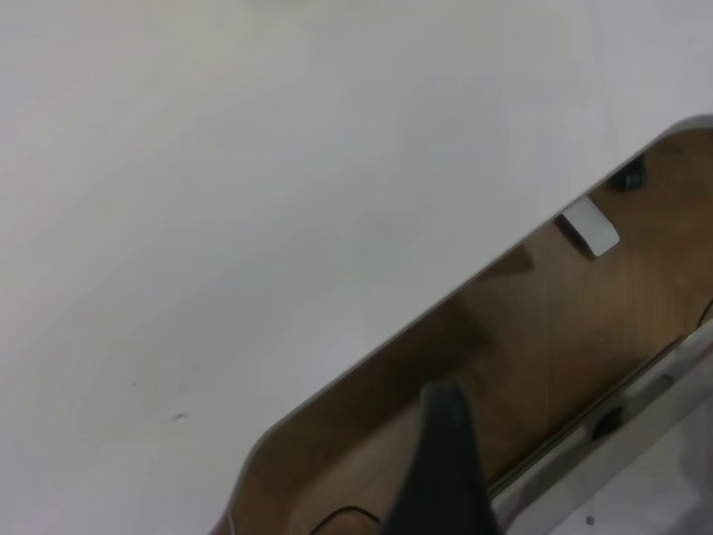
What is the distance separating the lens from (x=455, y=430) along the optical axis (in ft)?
0.347

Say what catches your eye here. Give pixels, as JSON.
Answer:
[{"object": "metal frame rail", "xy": [623, 424]}]

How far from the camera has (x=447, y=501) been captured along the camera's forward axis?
88mm

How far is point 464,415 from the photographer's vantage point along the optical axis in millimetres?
112

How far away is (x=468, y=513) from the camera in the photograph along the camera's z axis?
0.279 ft

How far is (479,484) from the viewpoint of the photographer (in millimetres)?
93
